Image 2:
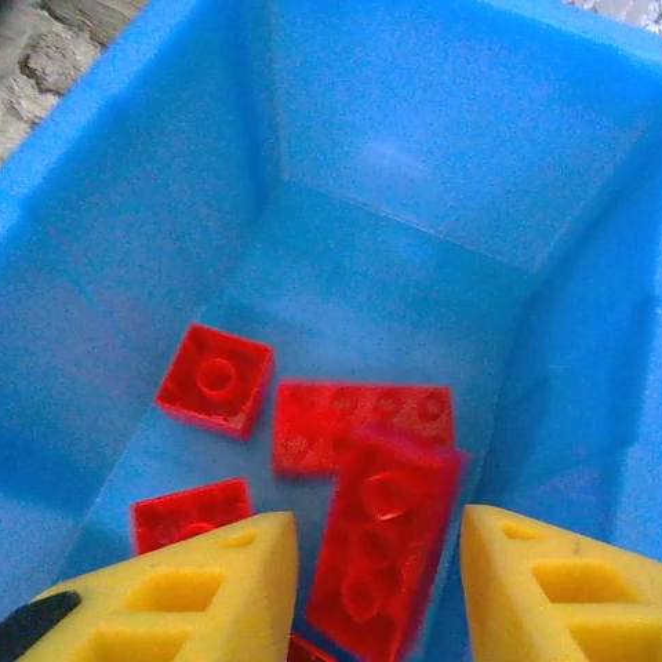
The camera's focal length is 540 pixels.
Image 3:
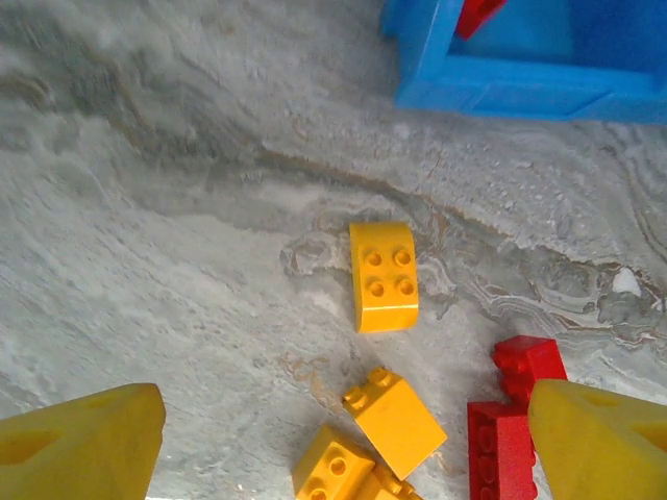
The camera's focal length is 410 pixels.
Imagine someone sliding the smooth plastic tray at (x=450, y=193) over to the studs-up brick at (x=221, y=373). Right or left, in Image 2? left
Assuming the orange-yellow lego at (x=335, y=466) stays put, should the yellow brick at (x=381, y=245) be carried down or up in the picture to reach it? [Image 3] down
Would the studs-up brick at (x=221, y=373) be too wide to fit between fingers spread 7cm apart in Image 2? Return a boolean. false
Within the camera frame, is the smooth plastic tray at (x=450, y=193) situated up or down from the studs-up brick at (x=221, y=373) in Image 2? up
